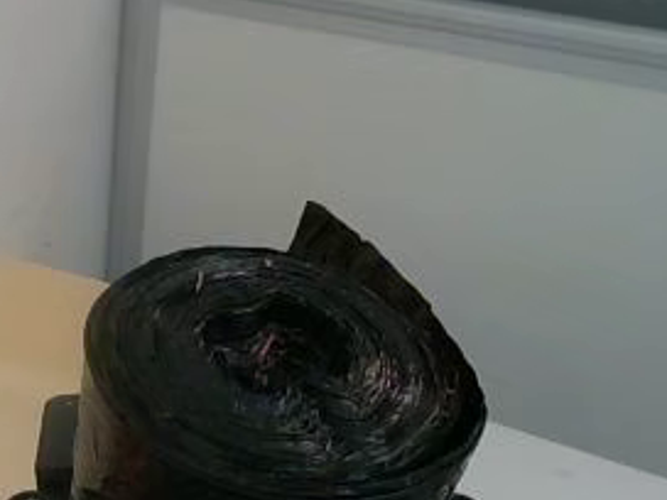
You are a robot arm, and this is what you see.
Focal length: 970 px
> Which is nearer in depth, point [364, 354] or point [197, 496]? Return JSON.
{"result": "point [197, 496]"}
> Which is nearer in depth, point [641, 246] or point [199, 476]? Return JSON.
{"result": "point [199, 476]"}
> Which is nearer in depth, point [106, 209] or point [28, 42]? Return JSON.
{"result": "point [28, 42]"}
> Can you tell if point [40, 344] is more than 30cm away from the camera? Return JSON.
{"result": true}
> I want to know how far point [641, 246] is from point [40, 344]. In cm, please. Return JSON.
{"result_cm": 41.0}
